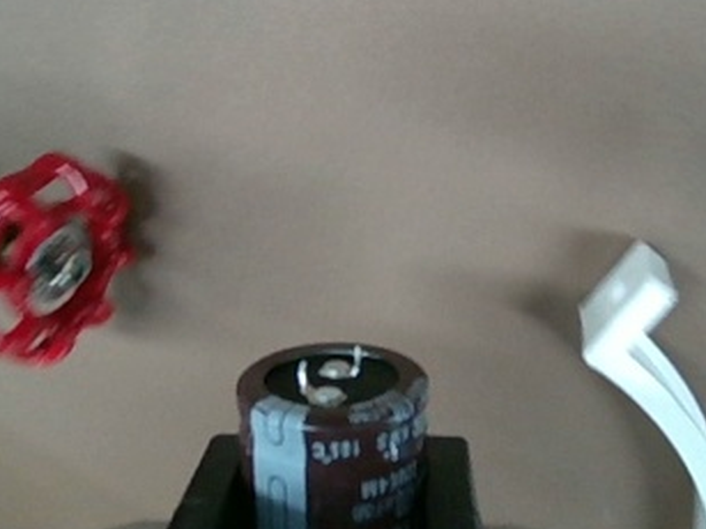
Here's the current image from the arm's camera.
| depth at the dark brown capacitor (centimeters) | 13.2 |
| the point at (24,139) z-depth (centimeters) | 23.7 |
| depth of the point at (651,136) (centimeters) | 20.9 |
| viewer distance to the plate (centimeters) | no plate in this image |
